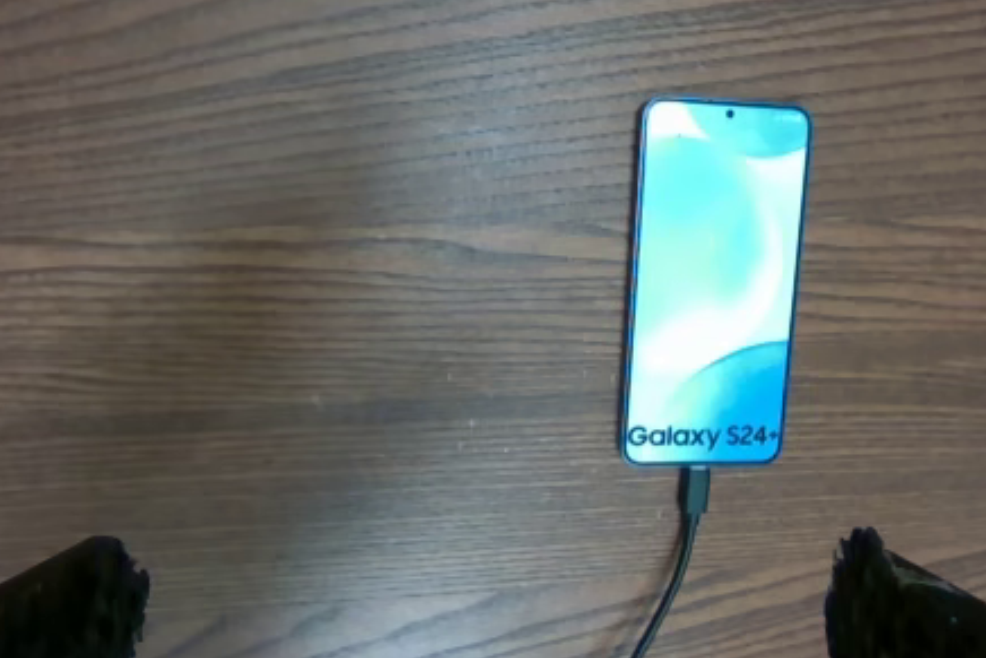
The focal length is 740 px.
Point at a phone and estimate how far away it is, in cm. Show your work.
Position in the image: (722, 148)
Edge pixels: (700, 464), (728, 101)
Span in pixels = √((728 − 700)² + (464 − 101)²) = 364 px
Real span ≈ 15.7 cm
Depth = focal length × real span ÷ span in pixels = 740 × 15.7 ÷ 364 = 31.9 cm
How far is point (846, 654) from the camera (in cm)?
9.6
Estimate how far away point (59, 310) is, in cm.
28.5
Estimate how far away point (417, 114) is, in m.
0.295
